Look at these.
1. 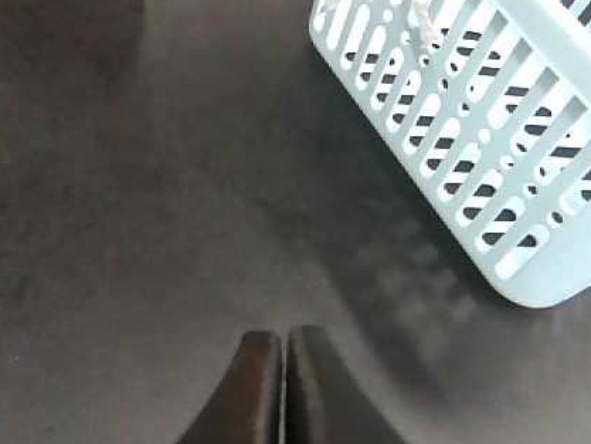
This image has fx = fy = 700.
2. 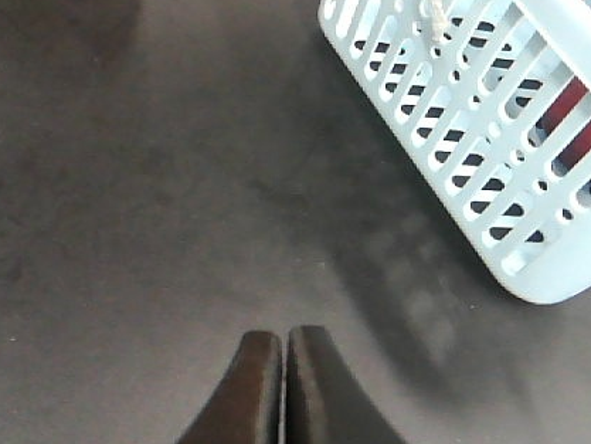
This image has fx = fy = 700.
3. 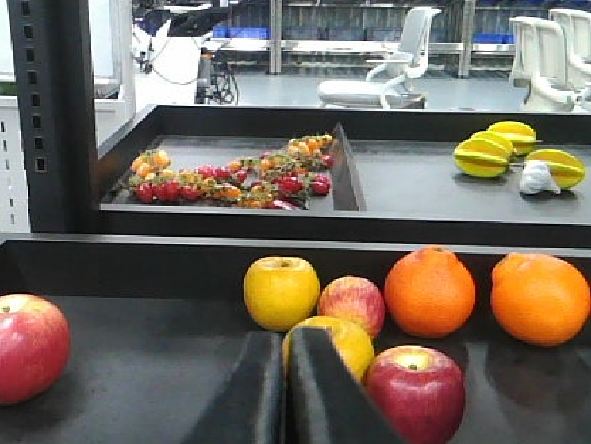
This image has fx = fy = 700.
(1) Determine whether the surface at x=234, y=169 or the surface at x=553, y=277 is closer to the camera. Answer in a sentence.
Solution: That's the surface at x=553, y=277.
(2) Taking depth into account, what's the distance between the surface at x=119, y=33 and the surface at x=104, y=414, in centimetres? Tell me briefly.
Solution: approx 95.3 cm
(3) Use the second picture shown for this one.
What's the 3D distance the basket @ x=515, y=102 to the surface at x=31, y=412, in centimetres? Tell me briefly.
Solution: roughly 24.1 cm
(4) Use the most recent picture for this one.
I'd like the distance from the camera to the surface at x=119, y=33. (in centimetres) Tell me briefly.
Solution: 136.8 cm or so.
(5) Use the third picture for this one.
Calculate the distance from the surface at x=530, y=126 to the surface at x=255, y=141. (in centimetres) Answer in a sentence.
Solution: It's about 60.7 cm.
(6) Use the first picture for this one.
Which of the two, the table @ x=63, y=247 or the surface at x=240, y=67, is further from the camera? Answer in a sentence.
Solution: The surface at x=240, y=67 is farther.
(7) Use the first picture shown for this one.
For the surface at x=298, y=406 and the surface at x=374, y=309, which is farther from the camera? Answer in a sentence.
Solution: The surface at x=374, y=309 is more distant.
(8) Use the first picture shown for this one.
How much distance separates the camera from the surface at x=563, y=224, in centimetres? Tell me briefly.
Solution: 30.7 cm from the camera.
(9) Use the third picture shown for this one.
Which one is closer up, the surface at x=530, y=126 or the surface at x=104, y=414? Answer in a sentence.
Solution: The surface at x=104, y=414 is closest.
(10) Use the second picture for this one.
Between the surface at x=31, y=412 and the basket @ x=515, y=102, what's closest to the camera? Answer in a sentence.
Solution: It looks like the surface at x=31, y=412 is nearer.
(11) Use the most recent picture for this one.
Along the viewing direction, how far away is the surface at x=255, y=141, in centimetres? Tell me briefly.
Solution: Estimated at 151.7 cm.
